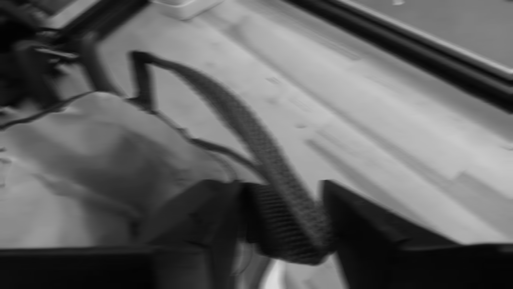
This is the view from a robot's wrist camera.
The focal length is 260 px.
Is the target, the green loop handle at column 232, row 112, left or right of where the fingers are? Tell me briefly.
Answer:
Should be left.
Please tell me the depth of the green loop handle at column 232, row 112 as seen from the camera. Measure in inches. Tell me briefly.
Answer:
4 inches, roughly.
